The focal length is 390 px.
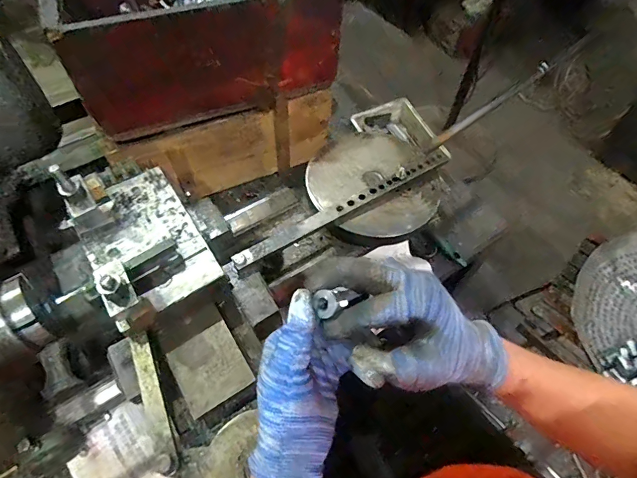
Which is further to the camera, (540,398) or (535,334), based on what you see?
(535,334)

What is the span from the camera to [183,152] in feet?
1.993

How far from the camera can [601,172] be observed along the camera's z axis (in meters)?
1.727

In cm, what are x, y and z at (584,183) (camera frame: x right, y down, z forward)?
(123.1, -25.5, 180.6)

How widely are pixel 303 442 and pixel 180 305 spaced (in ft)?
0.720

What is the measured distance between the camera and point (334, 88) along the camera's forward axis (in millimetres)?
824

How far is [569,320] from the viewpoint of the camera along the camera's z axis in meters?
0.668

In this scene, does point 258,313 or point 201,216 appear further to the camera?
point 201,216

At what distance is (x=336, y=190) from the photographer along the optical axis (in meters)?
0.547

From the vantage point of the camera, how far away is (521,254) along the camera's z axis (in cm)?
159.9

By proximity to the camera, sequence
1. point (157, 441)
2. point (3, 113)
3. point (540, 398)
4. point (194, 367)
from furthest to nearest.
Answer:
1. point (3, 113)
2. point (194, 367)
3. point (157, 441)
4. point (540, 398)

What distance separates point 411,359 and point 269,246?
26.8cm

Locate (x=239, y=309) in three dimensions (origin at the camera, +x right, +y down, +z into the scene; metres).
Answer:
(-0.090, 0.081, 0.452)

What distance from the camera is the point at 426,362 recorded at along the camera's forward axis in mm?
259

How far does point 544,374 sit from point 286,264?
32.7 cm

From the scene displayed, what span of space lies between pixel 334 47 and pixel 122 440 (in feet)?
1.959

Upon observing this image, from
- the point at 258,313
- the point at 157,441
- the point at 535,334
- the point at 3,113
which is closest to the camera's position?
the point at 157,441

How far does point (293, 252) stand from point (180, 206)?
16.3 cm

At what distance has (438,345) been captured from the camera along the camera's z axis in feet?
0.867

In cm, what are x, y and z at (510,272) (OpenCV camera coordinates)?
(80.6, 14.0, 164.6)

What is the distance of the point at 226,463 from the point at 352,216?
31.7cm

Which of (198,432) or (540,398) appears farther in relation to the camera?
(198,432)

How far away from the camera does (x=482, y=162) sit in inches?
62.57
